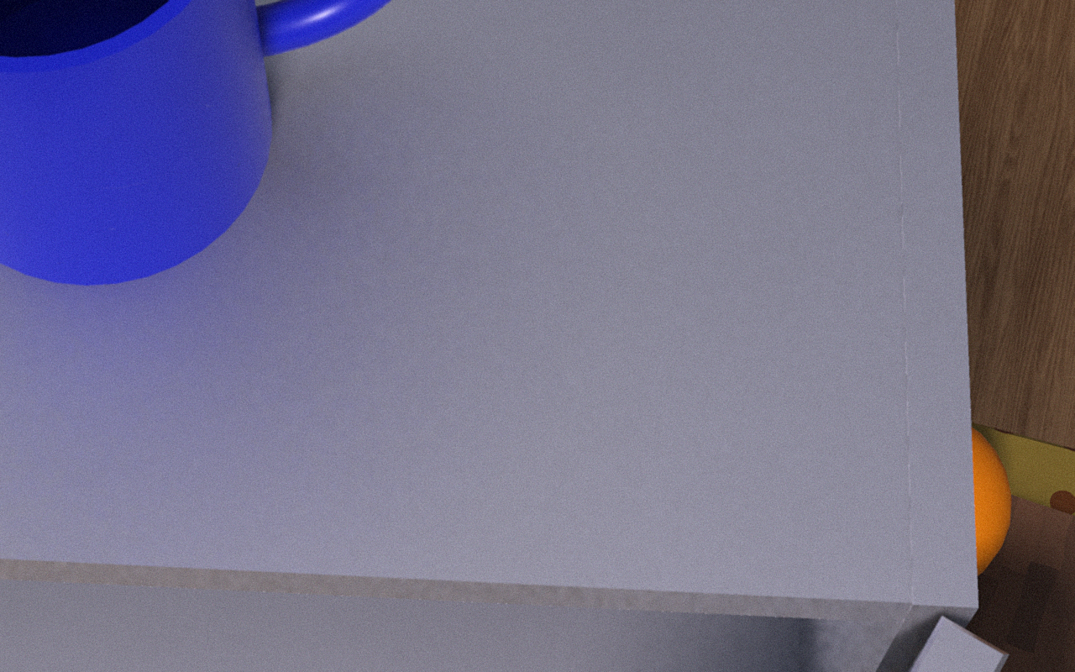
Of the surface at (298, 50) and the surface at (987, 412), the shallower in depth is the surface at (298, 50).
Comparing the surface at (617, 363) and the surface at (977, 460), the smaller distance from the camera belongs to the surface at (617, 363).
Going straight from the surface at (987, 412) to the surface at (617, 363) covers 1.53 m.
